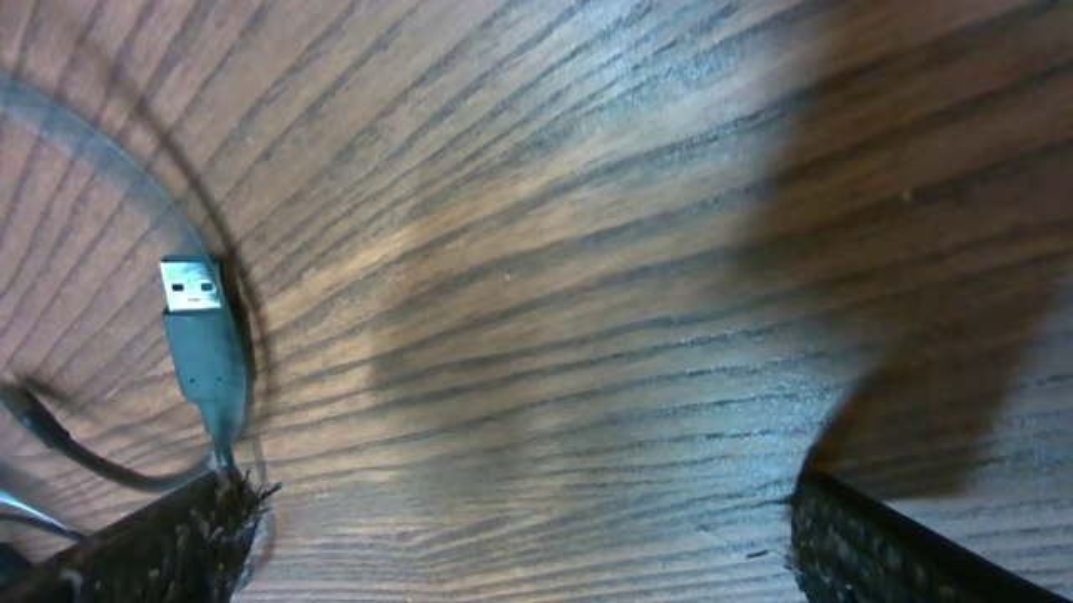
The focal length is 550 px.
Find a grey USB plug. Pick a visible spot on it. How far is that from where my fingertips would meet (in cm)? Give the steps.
Where the fingertips would meet: pixel (530, 498), depth ≈ 9.5 cm
Grey USB plug: pixel (198, 319), depth ≈ 13.2 cm
Ahead = object depth - fingertip depth = 13.2 - 9.5 = 3.7 cm
Right of the fingertips ≈ -8.1 cm
Down from the fingertips ≈ -3.0 cm
Straight-line distance = √(ahead² + right² + down²) = √(3.7² + (-8.1)² + (-3.0)²) = 9.4 cm
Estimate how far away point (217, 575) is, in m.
0.083
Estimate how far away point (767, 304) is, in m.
0.087
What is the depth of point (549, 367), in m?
0.109
